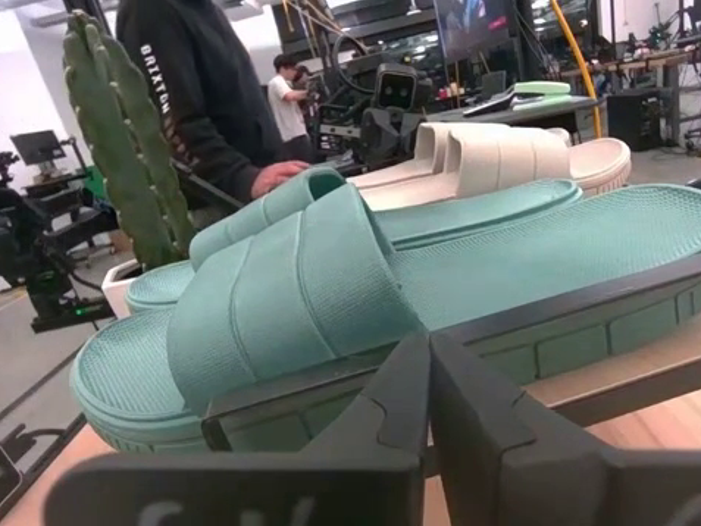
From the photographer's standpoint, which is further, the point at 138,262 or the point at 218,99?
the point at 218,99

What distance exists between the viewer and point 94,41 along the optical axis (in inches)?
16.53

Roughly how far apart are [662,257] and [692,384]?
1.70 inches

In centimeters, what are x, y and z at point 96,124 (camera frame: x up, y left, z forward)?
(12.0, 21.9, 43.2)

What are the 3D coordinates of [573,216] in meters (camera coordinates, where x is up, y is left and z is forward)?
(0.021, -0.101, 0.209)

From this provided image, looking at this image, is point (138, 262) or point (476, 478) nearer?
point (476, 478)

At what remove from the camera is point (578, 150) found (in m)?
0.359

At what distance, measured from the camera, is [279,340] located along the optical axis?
0.468 feet

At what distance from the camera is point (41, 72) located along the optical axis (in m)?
5.309

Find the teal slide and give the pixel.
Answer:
[406,276]

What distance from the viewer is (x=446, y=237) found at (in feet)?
0.761

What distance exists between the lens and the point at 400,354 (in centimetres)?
9.1

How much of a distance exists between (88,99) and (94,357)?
0.312 m

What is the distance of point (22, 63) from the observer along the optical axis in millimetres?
5223

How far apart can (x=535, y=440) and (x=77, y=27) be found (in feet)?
1.611

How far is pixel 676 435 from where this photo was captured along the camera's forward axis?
0.964ft

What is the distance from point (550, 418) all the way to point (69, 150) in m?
6.402
